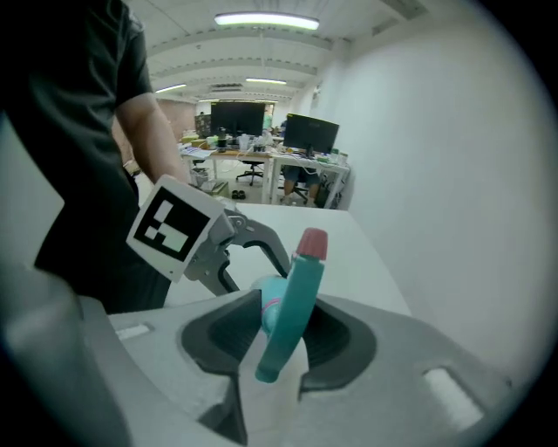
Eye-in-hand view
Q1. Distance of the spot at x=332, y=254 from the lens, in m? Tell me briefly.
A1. In this image, the depth of the spot at x=332, y=254 is roughly 0.386 metres.

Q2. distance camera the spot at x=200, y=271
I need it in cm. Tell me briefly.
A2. The spot at x=200, y=271 appears at a camera distance of 14.2 centimetres.

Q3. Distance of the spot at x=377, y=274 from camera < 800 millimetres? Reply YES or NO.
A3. YES

